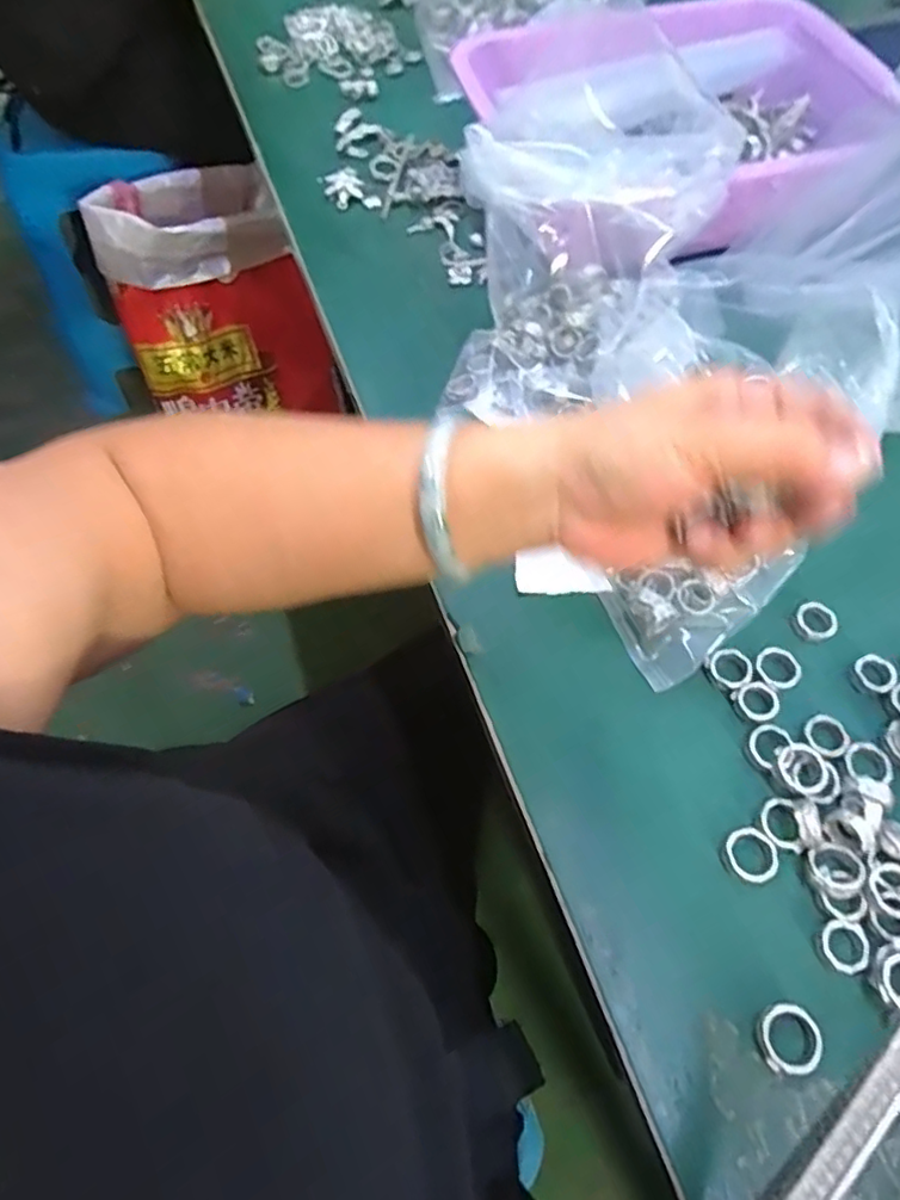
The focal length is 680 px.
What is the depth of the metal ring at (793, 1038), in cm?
28.0
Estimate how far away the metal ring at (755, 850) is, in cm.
31.4
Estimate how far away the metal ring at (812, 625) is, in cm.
37.4
